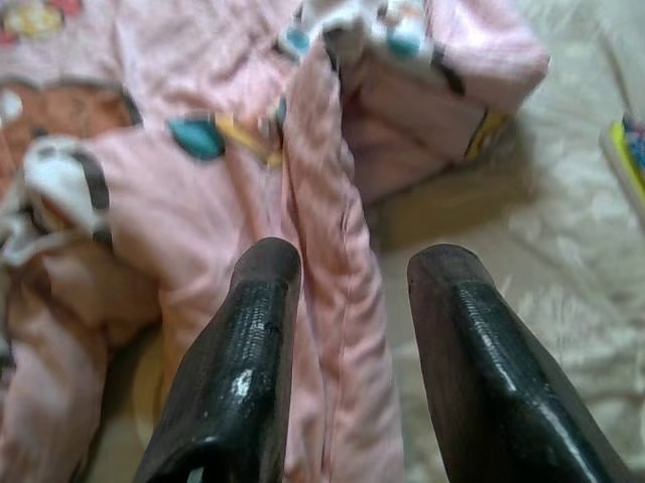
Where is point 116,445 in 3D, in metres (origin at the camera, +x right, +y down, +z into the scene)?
(-0.137, 0.135, 0.262)

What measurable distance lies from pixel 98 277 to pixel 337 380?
16.2cm

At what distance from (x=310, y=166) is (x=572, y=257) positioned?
231 millimetres

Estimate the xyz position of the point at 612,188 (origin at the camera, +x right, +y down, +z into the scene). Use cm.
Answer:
(26.1, -4.6, 36.8)

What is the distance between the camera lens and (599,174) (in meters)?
0.378

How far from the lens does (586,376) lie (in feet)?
0.939

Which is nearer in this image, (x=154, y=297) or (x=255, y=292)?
(x=255, y=292)

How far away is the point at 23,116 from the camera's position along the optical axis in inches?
15.69

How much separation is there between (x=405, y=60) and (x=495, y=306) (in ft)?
0.909

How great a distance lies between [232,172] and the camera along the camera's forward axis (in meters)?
0.298

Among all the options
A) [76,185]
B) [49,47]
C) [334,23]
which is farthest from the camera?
[49,47]

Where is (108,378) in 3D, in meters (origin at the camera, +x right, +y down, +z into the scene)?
(-0.151, 0.097, 0.278)

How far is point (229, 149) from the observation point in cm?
30.2

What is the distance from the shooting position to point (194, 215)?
10.42 inches

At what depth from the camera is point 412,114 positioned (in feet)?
1.081

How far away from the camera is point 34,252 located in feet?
0.780

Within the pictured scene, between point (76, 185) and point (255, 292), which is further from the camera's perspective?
point (76, 185)

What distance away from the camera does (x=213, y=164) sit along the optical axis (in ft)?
0.974

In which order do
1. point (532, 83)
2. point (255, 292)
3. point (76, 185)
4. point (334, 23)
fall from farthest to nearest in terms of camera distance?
point (532, 83)
point (334, 23)
point (76, 185)
point (255, 292)

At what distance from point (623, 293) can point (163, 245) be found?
34.2 cm

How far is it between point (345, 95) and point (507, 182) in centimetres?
17.4

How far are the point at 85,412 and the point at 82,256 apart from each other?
97mm

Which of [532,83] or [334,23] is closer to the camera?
[334,23]
